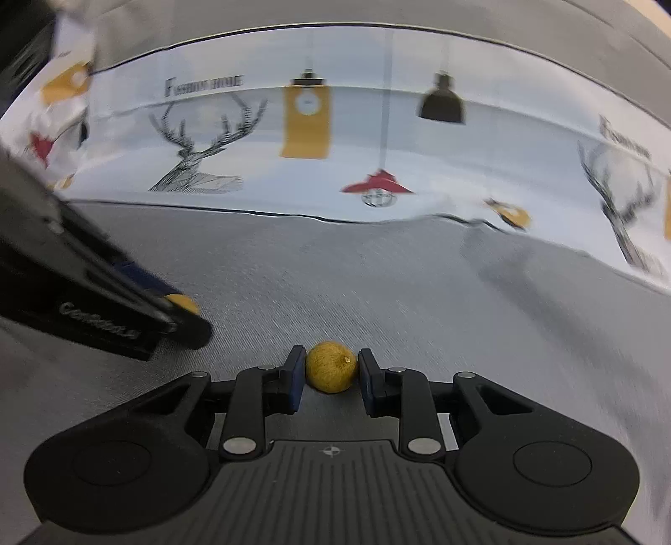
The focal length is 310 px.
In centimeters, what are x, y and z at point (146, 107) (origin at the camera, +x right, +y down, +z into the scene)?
(-28.6, -26.5, 36.3)

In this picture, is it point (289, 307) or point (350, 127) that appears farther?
point (350, 127)

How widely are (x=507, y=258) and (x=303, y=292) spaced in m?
0.165

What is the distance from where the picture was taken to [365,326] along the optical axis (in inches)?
7.13

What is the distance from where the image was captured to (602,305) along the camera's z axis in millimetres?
194

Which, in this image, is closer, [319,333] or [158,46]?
[319,333]

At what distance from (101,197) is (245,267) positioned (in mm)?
266

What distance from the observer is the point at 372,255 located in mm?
231

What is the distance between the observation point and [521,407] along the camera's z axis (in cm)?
6.9

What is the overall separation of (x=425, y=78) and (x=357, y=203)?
0.187 m

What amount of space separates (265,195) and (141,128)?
0.933 feet

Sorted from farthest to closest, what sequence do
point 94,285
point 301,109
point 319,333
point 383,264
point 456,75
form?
point 301,109
point 456,75
point 383,264
point 319,333
point 94,285

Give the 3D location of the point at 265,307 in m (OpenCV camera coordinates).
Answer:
(-0.042, 0.016, 0.190)

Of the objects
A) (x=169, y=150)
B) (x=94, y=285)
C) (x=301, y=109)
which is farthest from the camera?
(x=169, y=150)

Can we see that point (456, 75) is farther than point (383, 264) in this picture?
Yes

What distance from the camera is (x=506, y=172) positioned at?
32.9cm

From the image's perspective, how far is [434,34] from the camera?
272 mm

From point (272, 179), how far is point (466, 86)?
25.6cm

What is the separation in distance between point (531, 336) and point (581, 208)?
0.894 feet

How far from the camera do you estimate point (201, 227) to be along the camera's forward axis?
260 millimetres

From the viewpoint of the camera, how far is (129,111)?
36.6cm

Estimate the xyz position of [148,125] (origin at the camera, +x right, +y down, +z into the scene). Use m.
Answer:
(-0.284, -0.240, 0.378)

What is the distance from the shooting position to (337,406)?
0.139m
